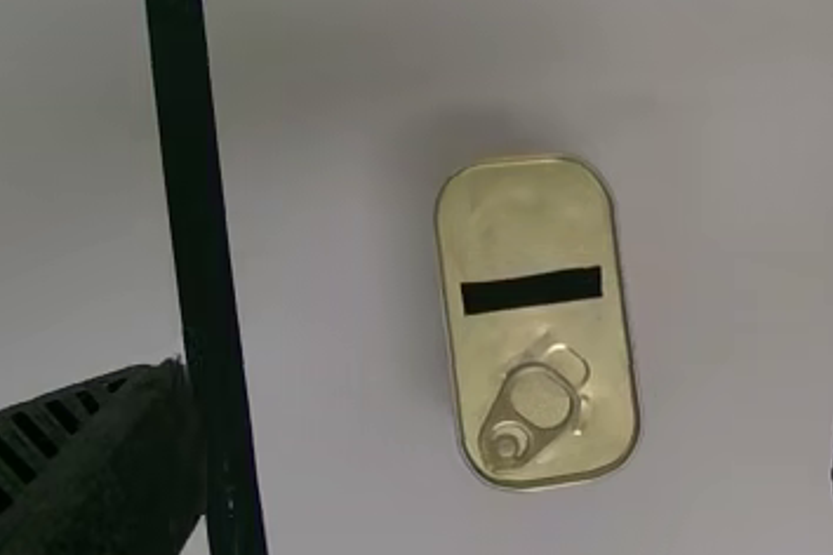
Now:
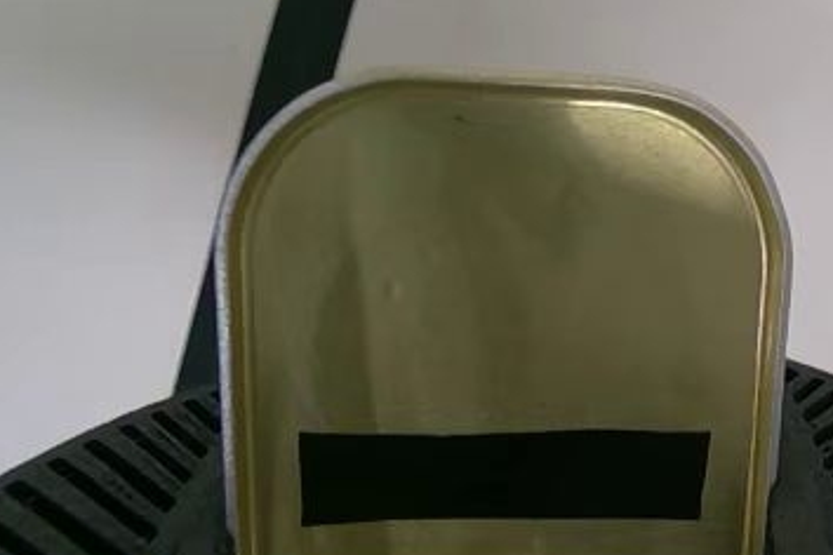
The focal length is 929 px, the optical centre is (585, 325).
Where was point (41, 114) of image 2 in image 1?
[25, 236]
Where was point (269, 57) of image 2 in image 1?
[165, 134]
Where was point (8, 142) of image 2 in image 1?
[10, 265]
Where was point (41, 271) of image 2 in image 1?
[67, 344]
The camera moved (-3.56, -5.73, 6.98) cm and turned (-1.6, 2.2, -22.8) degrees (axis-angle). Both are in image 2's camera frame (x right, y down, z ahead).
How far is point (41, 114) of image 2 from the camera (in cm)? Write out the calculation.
Same point in image 1: (25, 236)
Lens distortion: small
Without the rotation = (25, 236) rotated by (1.6, -2.2, 22.8) degrees = (59, -16)
Disparity in y = -16 - 114 = -130 px
Pixels from centre = -16 - 325 = -341 px
Depth = (focal length * move down - pixels from centre * move ahead) / disparity = (929 * (-5.73) - (-341) * 6.98) / (-130) = (-5323.17 - (-2380.18)) / (-130) = -2942.99 / (-130) = 22.6 cm
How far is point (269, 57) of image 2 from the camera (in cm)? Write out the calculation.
Same point in image 1: (165, 134)
Lens distortion: small
Without the rotation = (165, 134) rotated by (1.6, -2.2, 22.8) degrees = (234, -55)
Disparity in y = -55 - 57 = -112 px
Pixels from centre = -55 - 325 = -380 px
Depth = (focal length * move down - pixels from centre * move ahead) / disparity = (929 * (-5.73) - (-380) * 6.98) / (-112) = (-5323.17 - (-2652.4)) / (-112) = -2670.77 / (-112) = 23.8 cm
